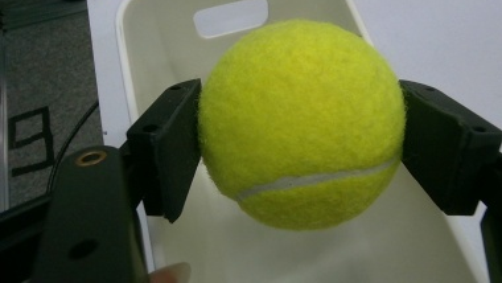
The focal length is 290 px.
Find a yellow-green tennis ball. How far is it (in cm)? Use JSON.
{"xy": [300, 124], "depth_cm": 7.6}
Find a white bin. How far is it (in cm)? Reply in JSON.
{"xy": [159, 45], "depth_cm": 14.9}
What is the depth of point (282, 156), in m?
0.078
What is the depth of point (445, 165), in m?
0.080
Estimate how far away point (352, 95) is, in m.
0.078
